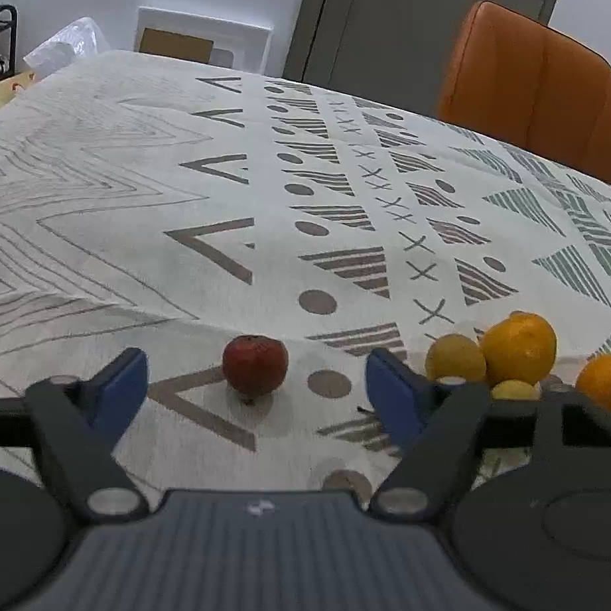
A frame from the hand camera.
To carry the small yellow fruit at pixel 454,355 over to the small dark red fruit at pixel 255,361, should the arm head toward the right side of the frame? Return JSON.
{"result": "no"}
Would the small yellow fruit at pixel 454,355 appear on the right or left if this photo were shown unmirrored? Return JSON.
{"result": "right"}
